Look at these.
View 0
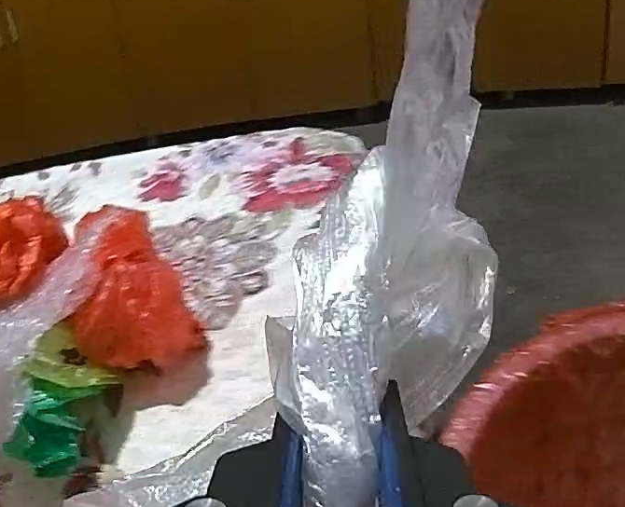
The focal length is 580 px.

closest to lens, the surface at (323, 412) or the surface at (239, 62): The surface at (323, 412).
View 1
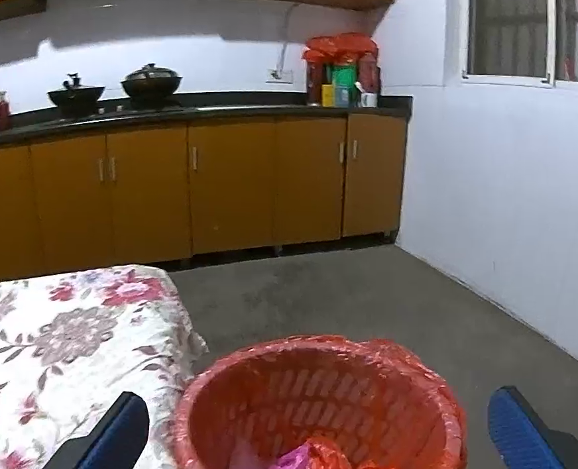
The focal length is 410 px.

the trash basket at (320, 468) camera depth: 1.5 ft.
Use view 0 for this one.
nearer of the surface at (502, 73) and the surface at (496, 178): The surface at (496, 178).
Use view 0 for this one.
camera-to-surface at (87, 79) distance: 5.5 ft.
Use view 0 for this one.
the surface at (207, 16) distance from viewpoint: 5.2 ft.
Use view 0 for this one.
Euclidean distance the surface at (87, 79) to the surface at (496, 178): 4.2 ft.
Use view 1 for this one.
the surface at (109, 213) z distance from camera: 5.9 ft.
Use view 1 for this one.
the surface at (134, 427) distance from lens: 0.3 ft.
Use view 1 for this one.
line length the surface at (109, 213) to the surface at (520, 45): 6.8 ft.
